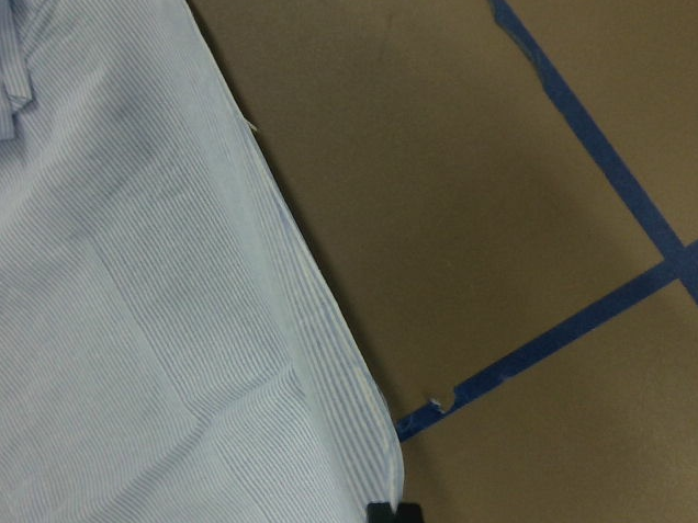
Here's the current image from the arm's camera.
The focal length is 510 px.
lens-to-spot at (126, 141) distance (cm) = 27.3
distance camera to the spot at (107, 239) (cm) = 27.4
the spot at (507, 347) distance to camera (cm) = 24.1
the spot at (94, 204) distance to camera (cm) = 27.6
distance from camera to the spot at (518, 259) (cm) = 24.2
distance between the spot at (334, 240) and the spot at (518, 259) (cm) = 9.1
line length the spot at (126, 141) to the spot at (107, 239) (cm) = 5.4
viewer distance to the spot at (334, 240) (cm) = 25.9
